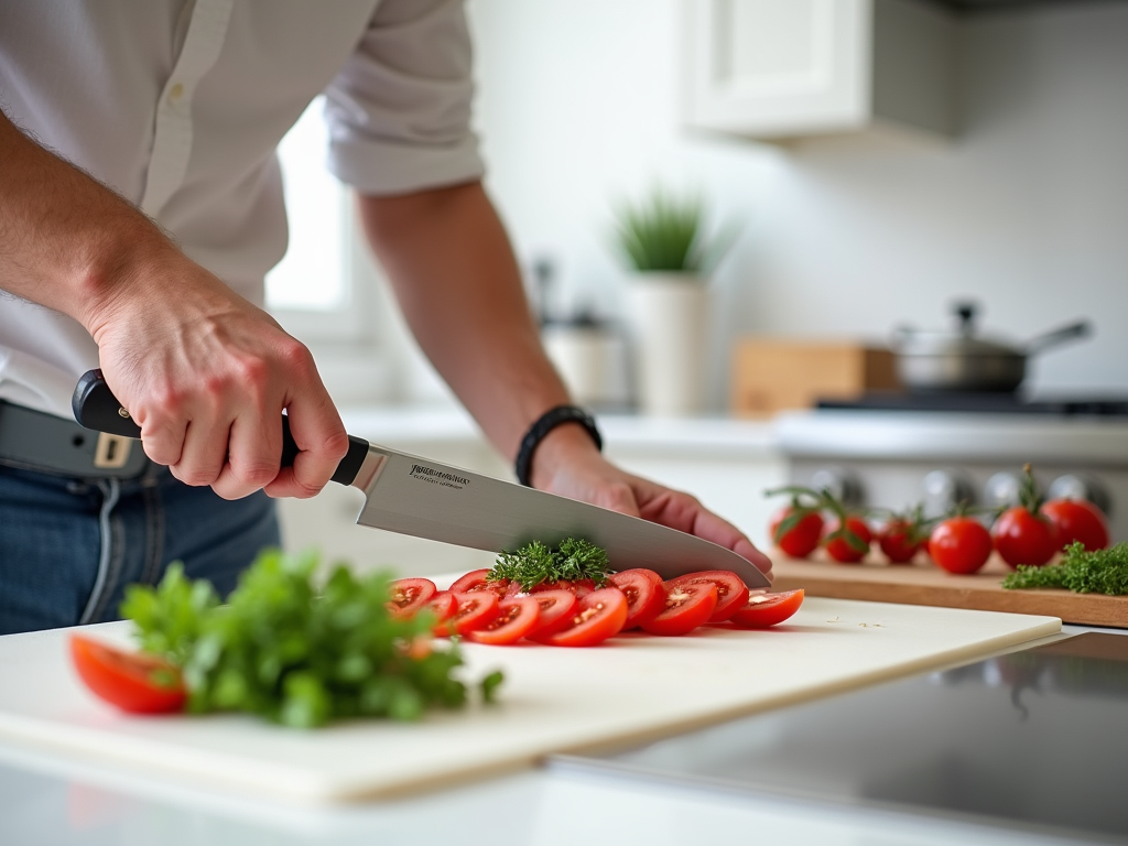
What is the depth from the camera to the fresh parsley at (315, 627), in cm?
61.2
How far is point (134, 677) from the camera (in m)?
0.637
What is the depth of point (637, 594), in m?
0.963
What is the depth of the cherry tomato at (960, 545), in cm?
126.1
